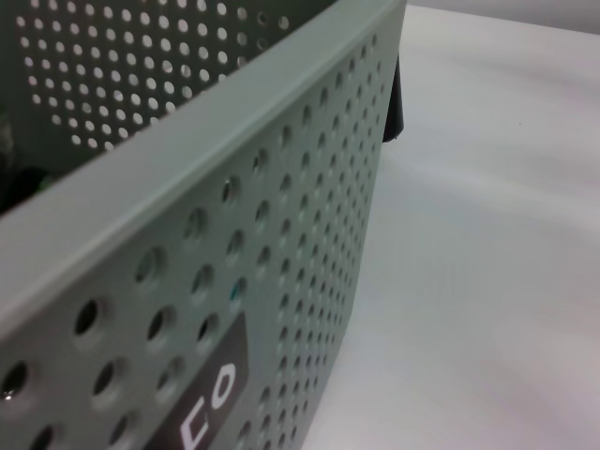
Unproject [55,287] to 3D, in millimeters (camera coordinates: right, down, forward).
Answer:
(-20, 5, 48)

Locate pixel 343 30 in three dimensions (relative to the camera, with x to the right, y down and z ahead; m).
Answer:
(0.009, -0.035, 0.101)

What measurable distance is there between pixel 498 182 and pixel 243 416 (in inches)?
11.59

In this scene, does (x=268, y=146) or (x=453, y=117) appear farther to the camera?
(x=453, y=117)

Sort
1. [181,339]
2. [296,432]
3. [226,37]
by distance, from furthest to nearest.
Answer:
[226,37], [296,432], [181,339]

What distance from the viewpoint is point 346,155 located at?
15.2 centimetres

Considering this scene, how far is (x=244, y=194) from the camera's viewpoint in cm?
9.2

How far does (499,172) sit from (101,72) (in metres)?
0.253

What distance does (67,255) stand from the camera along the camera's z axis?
1.97 inches

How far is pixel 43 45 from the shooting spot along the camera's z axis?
28.6 cm

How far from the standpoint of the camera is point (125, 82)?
28.2 centimetres

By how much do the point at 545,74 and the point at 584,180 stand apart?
0.194 m

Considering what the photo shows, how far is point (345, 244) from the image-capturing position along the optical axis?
184 mm

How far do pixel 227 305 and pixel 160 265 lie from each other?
0.083ft

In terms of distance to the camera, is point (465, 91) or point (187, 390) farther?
point (465, 91)

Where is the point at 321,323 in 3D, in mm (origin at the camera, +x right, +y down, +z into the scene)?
(8, 30, 177)

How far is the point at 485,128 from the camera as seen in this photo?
434 mm

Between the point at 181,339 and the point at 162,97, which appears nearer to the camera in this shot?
the point at 181,339

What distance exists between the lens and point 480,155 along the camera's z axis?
0.398 metres

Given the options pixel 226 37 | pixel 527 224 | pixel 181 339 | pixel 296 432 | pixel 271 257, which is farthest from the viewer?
pixel 527 224

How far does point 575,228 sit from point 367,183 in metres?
0.190

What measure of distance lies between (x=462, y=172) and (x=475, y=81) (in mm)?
171

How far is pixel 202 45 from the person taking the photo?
256 millimetres
